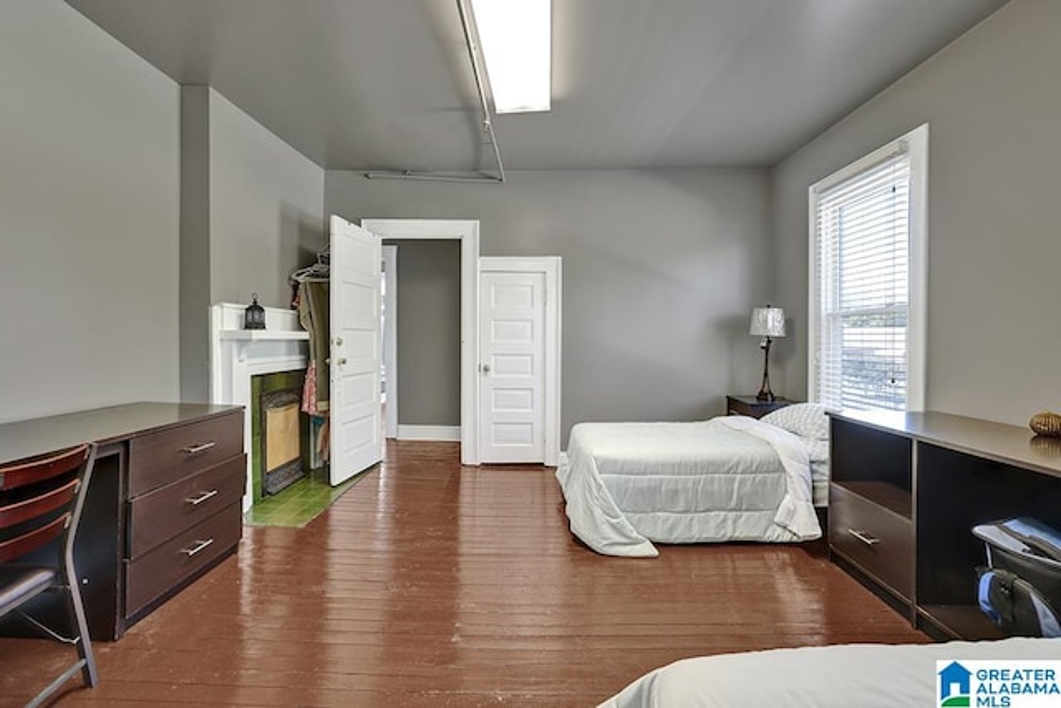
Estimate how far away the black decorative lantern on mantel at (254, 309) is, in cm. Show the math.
Opposite edges: (254, 292), (254, 329)
Real size ≈ 25.3 cm
Size in pixels = 329 - 292 = 37 px
Focal length ≈ 490 px
Distance = focal length · real size / size in pixels = 490 · 25.3 / 37 = 335.1 cm
